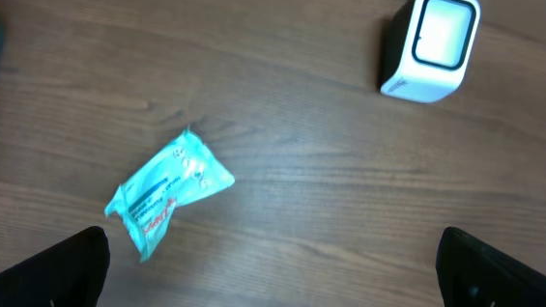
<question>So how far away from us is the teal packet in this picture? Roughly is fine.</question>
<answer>339 millimetres</answer>
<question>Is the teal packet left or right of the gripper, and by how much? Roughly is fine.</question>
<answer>left: 90 millimetres</answer>
